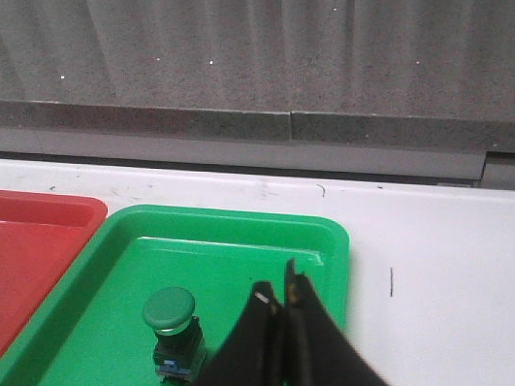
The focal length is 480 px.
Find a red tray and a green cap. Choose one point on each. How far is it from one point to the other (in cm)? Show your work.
Red tray: at (25, 238), depth ≈ 54.2 cm
Green cap: at (167, 310), depth ≈ 34.2 cm
Difference in the image plane ≈ 20.5 cm
Depth difference = 54.2 - 34.2 = 20.0 cm
Total distance = sqrt(difference in the image plane^2 + depth difference^2) = sqrt(20.5^2 + 20.0^2) = 28.6 cm
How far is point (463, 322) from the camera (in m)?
0.415
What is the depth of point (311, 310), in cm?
9.5
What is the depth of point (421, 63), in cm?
66.5
